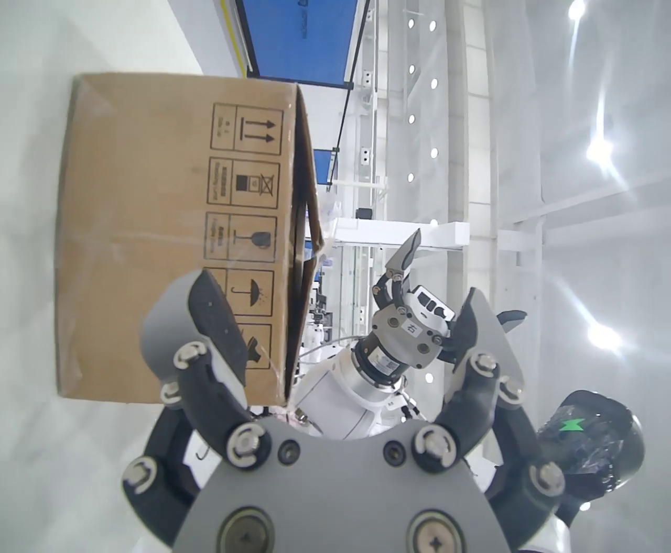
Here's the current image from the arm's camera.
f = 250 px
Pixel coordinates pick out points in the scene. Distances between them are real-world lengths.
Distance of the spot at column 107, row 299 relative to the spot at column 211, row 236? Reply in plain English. Around 8.1 cm.
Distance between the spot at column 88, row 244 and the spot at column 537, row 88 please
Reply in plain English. Estimated: 867.7 cm.
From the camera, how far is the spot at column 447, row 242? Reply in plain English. 791.9 cm from the camera.
